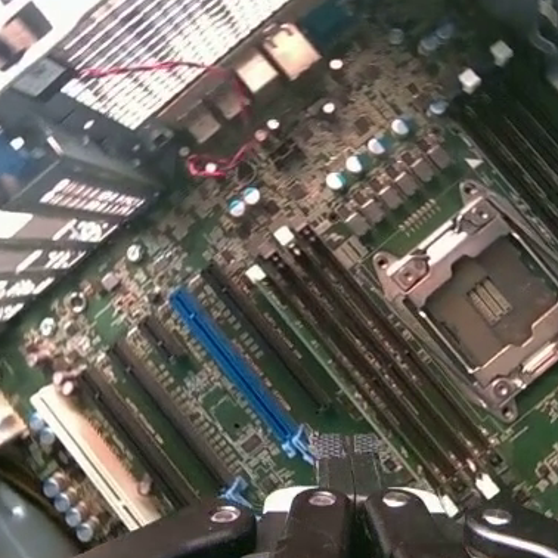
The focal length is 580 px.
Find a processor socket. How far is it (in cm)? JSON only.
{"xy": [492, 293], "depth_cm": 28.3}
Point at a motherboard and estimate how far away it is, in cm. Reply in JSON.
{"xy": [427, 293], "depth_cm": 27.7}
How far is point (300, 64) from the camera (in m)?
0.265
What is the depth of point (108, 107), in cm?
22.5
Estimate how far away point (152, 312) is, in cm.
29.3
